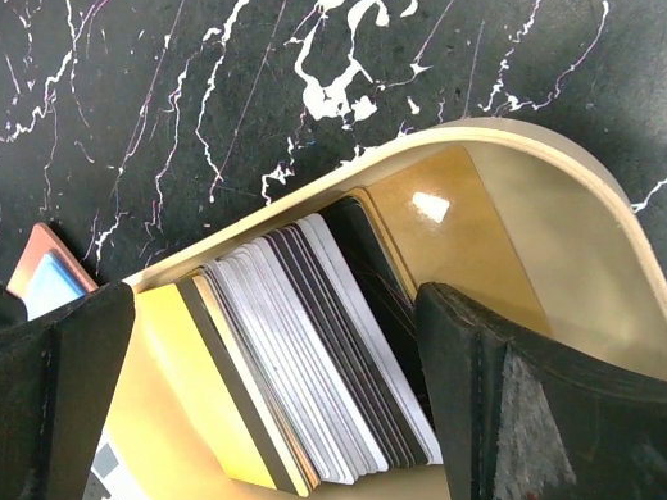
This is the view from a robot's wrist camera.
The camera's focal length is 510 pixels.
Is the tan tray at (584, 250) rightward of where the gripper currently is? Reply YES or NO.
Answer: YES
